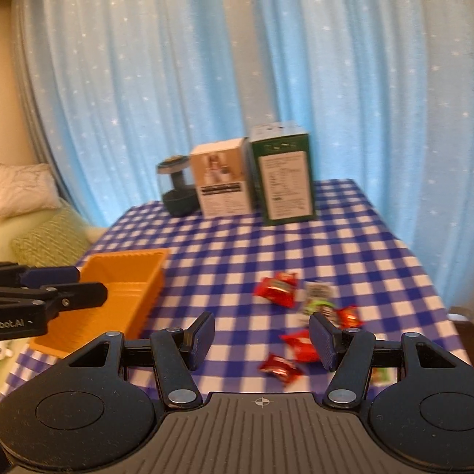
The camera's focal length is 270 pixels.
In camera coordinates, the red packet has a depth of 419 mm.
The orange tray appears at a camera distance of 521 mm.
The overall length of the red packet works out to 61 mm.
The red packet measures 37 mm across.
